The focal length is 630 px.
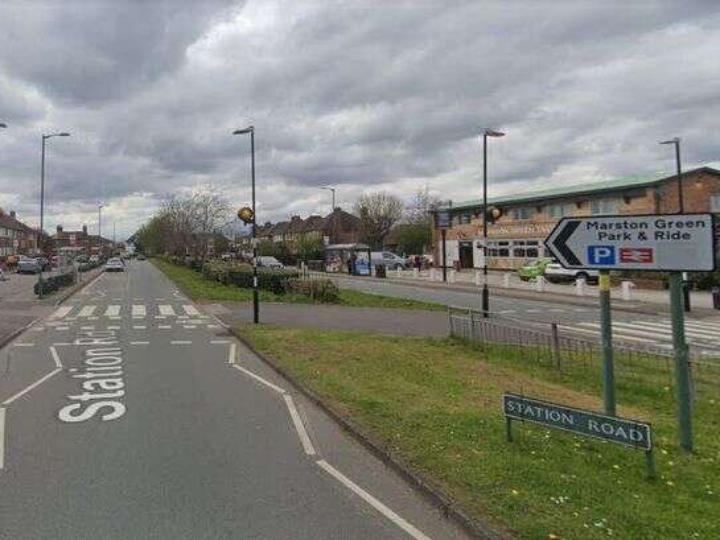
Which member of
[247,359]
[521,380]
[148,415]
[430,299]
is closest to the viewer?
[148,415]

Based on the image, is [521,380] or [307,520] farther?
[521,380]

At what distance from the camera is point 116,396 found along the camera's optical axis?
9571mm

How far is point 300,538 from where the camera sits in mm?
4687

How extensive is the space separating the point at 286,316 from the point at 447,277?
89.5ft

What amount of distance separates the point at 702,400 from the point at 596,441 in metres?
3.35

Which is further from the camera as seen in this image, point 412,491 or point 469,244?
point 469,244

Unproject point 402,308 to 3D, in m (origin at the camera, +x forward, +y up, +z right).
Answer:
(25.22, -1.54, 1.70)

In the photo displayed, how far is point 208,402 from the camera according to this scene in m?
9.23

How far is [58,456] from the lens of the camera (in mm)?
6629

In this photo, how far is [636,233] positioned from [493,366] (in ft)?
19.5

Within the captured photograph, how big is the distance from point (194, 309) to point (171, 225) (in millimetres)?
47109

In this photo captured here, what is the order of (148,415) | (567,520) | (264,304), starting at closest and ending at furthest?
(567,520)
(148,415)
(264,304)

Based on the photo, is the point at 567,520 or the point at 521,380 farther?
the point at 521,380

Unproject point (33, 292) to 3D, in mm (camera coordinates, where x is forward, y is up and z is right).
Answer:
(33775, -1207, -17493)

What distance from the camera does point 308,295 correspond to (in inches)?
1115

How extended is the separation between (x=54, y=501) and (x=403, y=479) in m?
3.06

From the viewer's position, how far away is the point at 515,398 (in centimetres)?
644

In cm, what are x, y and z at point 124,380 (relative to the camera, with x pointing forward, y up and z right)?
(1082, -191, -404)

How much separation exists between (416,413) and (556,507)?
310 cm

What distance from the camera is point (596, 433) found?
5.77 m

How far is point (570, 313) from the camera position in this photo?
79.5ft

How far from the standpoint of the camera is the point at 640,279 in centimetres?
3552
